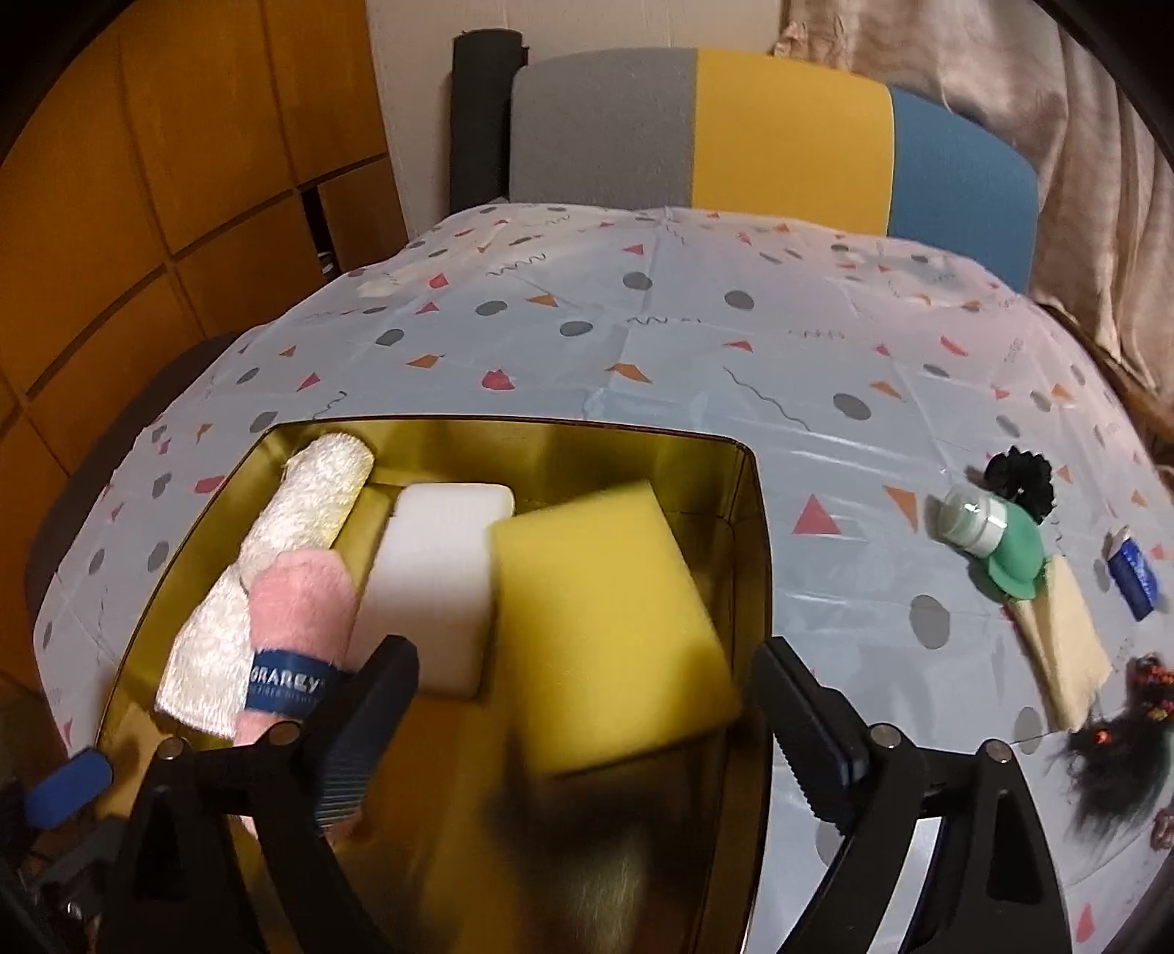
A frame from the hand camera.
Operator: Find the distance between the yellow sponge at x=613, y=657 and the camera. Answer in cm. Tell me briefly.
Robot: The distance between the lens and the yellow sponge at x=613, y=657 is 14.6 cm.
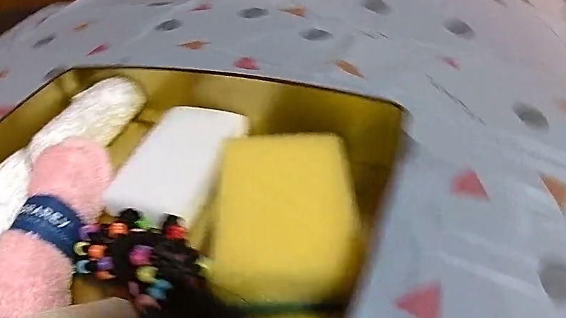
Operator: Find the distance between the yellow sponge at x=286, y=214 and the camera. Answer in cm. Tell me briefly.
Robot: The distance between the lens and the yellow sponge at x=286, y=214 is 21.1 cm.
